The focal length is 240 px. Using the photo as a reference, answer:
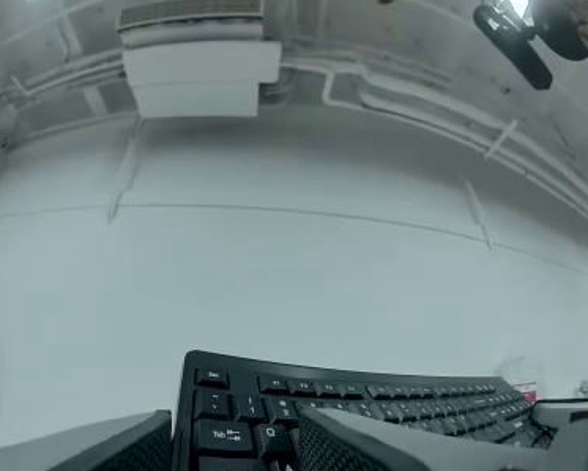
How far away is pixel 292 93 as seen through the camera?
6.145ft

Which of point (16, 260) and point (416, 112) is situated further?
point (416, 112)

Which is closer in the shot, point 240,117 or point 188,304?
point 188,304

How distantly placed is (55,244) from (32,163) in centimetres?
118.4

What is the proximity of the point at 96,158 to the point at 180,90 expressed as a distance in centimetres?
81.5

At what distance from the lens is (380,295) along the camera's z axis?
1211 mm

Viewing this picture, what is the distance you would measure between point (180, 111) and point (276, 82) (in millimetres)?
664

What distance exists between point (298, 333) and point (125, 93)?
86.69 inches

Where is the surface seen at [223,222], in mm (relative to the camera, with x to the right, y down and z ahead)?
(-378, -77, 1271)

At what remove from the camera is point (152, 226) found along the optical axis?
1177 millimetres

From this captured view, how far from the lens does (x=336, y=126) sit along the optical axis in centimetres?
205.0

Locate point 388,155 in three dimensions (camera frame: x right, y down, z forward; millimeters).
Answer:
(756, -646, 1955)

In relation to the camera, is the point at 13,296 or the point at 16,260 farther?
the point at 16,260

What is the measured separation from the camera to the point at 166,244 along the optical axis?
3.691 ft

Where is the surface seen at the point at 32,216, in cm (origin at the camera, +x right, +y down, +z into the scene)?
(-175.5, -26.0, 105.8)

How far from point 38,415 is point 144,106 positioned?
1.970 m

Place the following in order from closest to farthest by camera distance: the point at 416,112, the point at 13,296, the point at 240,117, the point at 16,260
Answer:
the point at 13,296 < the point at 16,260 < the point at 416,112 < the point at 240,117

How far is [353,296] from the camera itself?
3.843 ft

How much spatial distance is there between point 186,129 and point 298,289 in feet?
4.953

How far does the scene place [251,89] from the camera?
1462 mm

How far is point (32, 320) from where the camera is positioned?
70.9 cm

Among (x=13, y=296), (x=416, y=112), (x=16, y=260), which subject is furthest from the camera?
(x=416, y=112)

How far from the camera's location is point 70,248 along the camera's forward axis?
995mm
